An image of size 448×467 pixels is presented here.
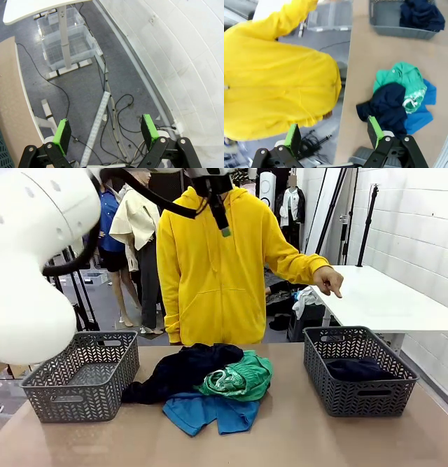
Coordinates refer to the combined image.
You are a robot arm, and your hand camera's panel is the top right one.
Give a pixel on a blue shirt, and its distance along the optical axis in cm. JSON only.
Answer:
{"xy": [420, 115], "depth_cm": 48.1}

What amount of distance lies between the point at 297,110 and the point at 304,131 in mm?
1549

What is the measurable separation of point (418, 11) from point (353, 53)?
379 mm

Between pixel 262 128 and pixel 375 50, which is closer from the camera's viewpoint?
pixel 262 128

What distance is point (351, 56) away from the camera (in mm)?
636

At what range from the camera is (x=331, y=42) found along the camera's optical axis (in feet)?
5.560

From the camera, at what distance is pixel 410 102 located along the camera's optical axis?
456mm

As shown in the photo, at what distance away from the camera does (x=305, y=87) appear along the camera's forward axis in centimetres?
56.6

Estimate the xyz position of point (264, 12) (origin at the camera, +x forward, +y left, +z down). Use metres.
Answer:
(1.034, 0.758, -0.765)

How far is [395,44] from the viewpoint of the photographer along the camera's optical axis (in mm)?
535

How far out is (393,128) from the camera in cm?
48.4

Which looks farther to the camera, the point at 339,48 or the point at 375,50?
the point at 339,48

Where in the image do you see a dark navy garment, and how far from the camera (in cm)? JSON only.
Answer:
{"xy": [387, 104], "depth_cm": 47.4}

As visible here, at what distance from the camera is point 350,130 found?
64.8cm

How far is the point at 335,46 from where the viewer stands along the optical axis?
65.68 inches

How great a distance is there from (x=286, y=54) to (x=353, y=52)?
0.327m

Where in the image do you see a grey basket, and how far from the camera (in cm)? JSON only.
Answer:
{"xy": [392, 29], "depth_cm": 45.2}

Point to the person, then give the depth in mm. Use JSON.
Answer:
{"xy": [276, 80], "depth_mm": 457}

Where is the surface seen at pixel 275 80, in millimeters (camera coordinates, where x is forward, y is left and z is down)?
(454, 233, -19)

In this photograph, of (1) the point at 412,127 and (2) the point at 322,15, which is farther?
(2) the point at 322,15

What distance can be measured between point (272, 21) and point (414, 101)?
25.93 inches
